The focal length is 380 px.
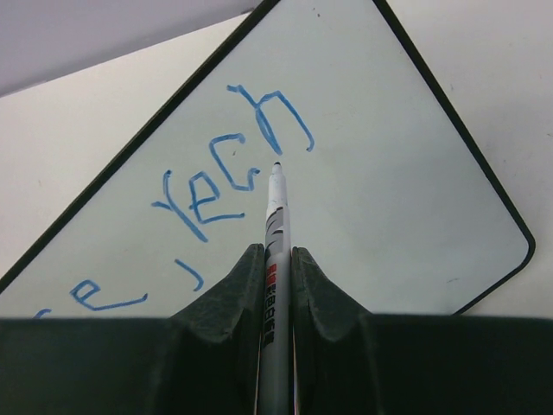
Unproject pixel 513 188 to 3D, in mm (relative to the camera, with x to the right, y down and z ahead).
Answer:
(223, -18, 345)

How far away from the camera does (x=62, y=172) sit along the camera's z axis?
0.615 meters

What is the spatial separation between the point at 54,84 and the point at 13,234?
27.0cm

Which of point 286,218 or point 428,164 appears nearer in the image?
point 286,218

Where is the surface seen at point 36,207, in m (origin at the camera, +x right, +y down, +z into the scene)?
(-0.398, 0.001, 0.627)

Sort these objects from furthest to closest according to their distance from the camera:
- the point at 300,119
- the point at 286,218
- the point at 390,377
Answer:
the point at 300,119 > the point at 286,218 > the point at 390,377

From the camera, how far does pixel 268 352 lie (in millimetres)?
94

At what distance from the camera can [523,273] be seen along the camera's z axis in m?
0.331

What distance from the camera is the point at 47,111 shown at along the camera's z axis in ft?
2.151

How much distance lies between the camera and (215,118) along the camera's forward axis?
0.706 feet

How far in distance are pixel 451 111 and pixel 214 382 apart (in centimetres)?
23.9

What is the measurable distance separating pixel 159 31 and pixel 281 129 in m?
0.435

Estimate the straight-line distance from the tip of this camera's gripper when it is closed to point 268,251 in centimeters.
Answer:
1.9

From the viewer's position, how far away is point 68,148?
0.617 metres

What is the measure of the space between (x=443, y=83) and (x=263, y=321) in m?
0.374

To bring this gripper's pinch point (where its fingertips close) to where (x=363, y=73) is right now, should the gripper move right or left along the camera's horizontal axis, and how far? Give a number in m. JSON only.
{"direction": "right", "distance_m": 0.050}

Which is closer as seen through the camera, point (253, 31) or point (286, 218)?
point (286, 218)

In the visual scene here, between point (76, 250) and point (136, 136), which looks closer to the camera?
point (136, 136)

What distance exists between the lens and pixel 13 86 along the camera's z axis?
27.65 inches

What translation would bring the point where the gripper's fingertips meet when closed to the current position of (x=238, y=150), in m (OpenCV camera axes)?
(-0.023, -0.052, 0.077)

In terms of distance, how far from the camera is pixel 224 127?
218 mm

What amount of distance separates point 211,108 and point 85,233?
112 mm

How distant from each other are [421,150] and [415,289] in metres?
0.121

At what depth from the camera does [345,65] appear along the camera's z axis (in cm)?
21.1

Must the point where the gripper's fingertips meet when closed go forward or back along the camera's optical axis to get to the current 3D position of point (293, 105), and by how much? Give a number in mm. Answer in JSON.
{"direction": "forward", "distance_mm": 69}

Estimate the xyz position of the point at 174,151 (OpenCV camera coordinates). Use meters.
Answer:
(-0.060, -0.033, 0.221)

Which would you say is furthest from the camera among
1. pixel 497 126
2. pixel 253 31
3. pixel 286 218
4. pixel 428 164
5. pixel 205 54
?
pixel 205 54
